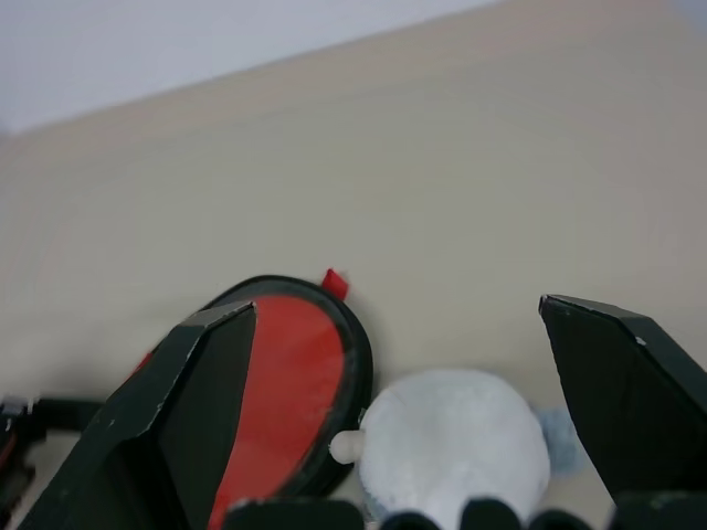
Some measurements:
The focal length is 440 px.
the camera and the point at [301, 389] less than 0.38 metres apart?

Yes.

Work out how far the point at [683, 475] is from the point at [165, 377]. Report lengths in meters.

0.078

What's the camera depth reading for the point at [445, 457] in meters?

0.174

How far from the camera would you say the point at [165, 377] is in meters?

0.065

what's the real distance the point at [445, 457] to the point at [150, 364]
Report lengths in meters.

0.142

